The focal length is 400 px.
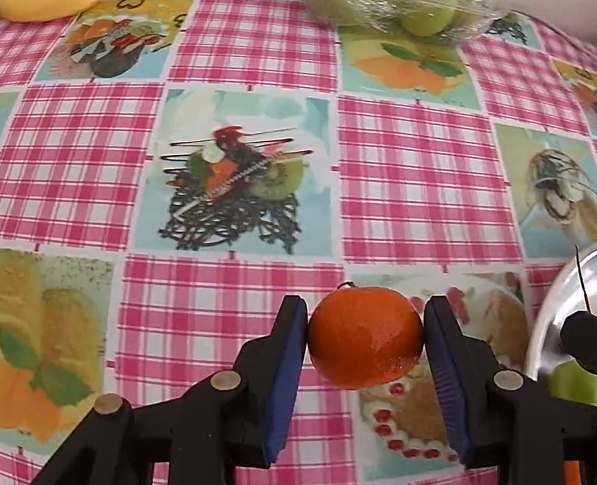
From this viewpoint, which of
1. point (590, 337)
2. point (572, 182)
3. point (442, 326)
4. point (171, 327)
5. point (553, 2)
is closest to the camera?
point (442, 326)

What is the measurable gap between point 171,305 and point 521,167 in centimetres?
26.1

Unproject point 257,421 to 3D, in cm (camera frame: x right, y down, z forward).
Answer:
(-0.9, 3.4, 7.0)

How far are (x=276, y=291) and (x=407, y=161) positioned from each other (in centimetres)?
12.4

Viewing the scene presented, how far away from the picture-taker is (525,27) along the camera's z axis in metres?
0.349

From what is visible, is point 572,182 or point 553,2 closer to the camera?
point 572,182

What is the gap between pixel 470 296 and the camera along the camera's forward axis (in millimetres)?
220

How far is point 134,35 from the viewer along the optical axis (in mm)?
272

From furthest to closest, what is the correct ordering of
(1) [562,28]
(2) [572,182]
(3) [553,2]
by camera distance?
(1) [562,28] → (3) [553,2] → (2) [572,182]

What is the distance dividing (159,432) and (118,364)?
0.449 ft

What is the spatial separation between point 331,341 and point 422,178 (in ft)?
0.564

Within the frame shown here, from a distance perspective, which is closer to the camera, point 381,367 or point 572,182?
point 381,367

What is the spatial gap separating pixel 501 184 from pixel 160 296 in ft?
0.778

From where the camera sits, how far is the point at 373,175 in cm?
24.4

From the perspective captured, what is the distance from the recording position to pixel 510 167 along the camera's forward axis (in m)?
0.261

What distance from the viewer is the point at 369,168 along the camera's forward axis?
24.6 cm

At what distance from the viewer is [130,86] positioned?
251mm

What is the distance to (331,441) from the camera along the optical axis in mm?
183

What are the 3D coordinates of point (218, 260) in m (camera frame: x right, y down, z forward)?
(-0.044, 0.010, 0.215)

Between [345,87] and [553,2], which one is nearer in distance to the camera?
[345,87]

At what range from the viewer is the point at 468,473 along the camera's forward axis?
0.178 meters

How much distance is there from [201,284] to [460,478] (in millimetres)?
178

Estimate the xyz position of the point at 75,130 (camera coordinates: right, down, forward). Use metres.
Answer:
(-0.158, -0.072, 0.234)
